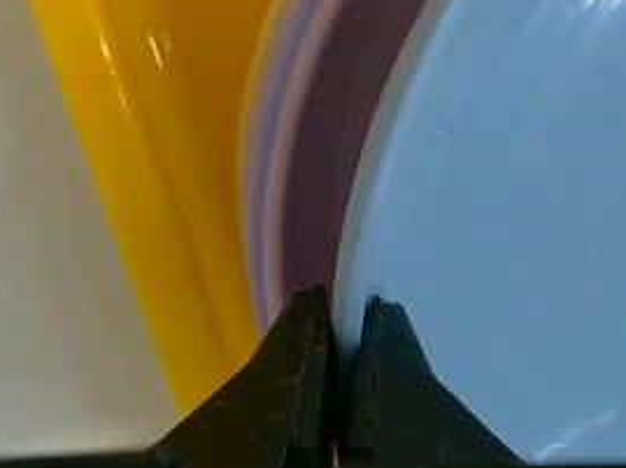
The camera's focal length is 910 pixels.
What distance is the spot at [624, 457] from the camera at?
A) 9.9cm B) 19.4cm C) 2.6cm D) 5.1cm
B
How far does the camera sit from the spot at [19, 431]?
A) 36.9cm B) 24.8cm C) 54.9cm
B
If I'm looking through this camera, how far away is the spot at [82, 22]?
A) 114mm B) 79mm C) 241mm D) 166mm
D
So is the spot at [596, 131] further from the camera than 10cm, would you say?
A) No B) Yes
B
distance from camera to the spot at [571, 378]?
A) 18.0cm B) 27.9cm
A
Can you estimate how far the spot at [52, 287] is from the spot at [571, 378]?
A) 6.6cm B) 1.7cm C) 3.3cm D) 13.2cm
D
